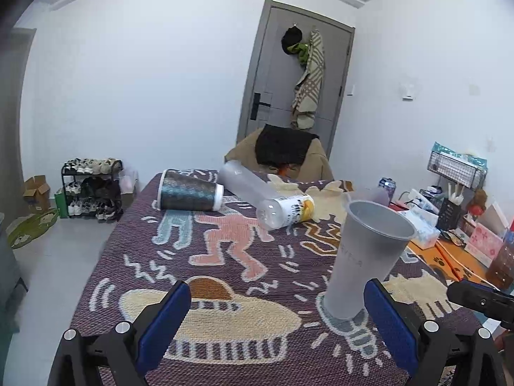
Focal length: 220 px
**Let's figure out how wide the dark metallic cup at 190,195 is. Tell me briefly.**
Measured across, the dark metallic cup at 190,195 comes to 7.4cm.

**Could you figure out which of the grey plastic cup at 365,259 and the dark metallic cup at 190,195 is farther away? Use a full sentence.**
Of the grey plastic cup at 365,259 and the dark metallic cup at 190,195, the more distant from the viewpoint is the dark metallic cup.

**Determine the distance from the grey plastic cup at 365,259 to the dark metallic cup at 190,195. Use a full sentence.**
The 3D distance between the grey plastic cup at 365,259 and the dark metallic cup at 190,195 comes to 35.8cm.

